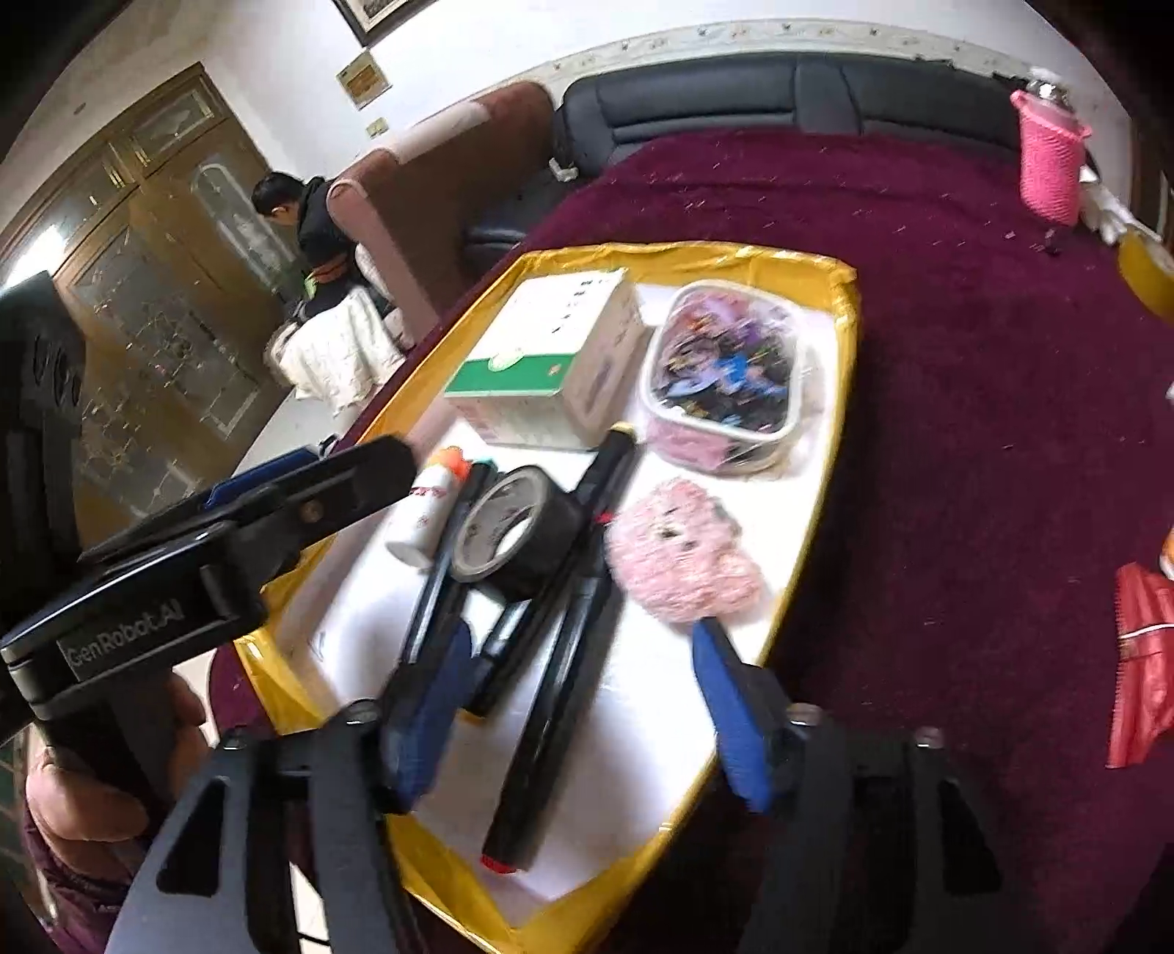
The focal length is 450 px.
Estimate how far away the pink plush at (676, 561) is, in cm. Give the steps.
Actual size ~ 4.3 cm
Opposite edges: (624, 589), (738, 530)
Size in the image = sqrt((738 - 624)**2 + (589 - 530)**2) = 128 px
Depth = focal length * actual size / size in the image = 450 * 4.3 / 128 = 15.1 cm
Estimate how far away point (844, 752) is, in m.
0.061
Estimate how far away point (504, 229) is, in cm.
111.2
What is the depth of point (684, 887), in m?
0.108
